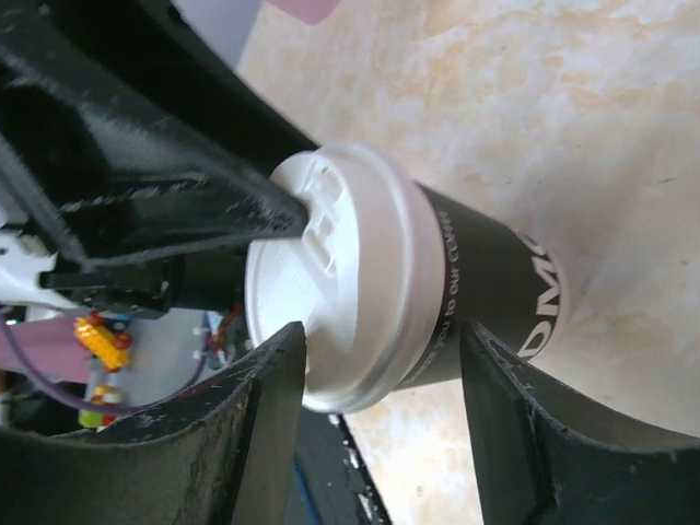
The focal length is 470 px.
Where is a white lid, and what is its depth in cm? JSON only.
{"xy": [350, 279], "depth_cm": 13.2}
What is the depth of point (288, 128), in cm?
17.5
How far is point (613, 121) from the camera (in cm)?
20.7
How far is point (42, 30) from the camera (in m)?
0.128
